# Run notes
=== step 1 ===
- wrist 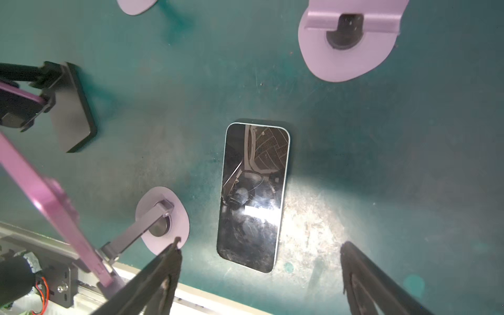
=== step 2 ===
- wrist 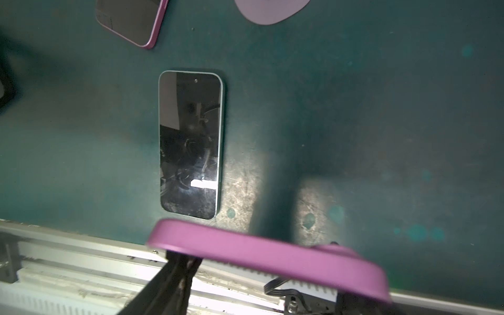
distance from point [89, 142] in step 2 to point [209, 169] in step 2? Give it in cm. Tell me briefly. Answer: roughly 16.3 cm
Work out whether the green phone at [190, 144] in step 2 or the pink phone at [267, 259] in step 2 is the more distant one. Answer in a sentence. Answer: The green phone is further away.
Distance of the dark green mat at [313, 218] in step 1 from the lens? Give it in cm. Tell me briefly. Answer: About 18.1 cm from the camera.
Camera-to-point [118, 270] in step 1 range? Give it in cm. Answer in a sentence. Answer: The depth is 26.0 cm.
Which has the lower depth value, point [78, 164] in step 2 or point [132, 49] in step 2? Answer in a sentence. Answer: Point [132, 49] in step 2 is nearer.
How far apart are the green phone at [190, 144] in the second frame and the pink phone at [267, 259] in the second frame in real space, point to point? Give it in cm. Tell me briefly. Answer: Roughly 16.9 cm.
